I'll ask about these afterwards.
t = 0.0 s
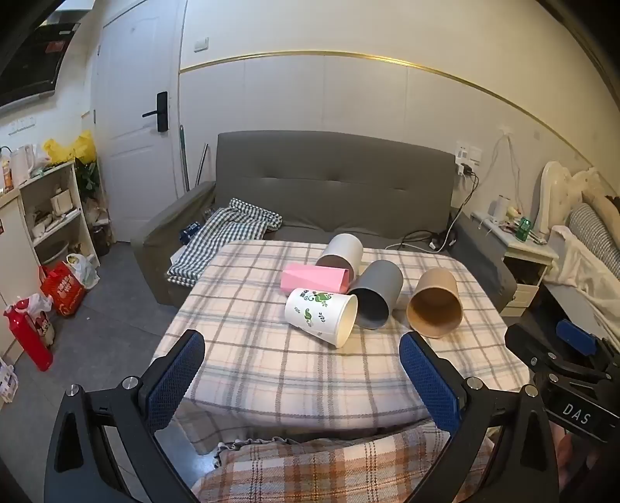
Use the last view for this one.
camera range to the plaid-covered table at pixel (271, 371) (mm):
271
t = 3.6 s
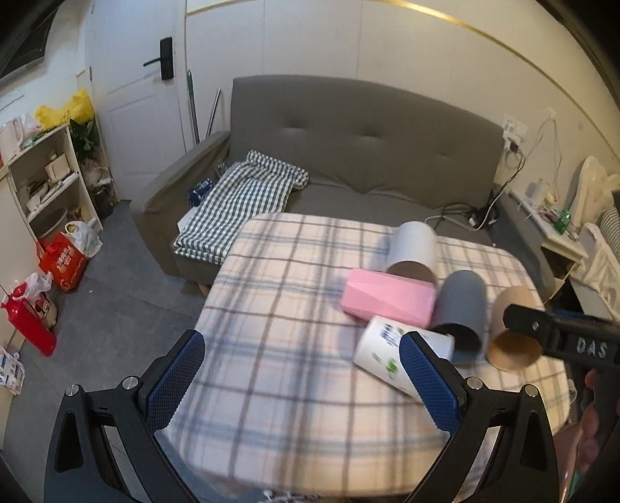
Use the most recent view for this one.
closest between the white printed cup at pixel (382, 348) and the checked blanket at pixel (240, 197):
white printed cup
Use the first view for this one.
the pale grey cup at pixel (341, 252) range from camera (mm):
392
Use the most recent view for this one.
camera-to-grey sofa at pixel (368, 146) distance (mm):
818
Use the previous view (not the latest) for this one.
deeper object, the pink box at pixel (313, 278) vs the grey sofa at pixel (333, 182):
grey sofa
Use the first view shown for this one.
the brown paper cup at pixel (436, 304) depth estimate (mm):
365
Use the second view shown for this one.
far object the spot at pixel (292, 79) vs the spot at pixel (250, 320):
spot at pixel (292, 79)
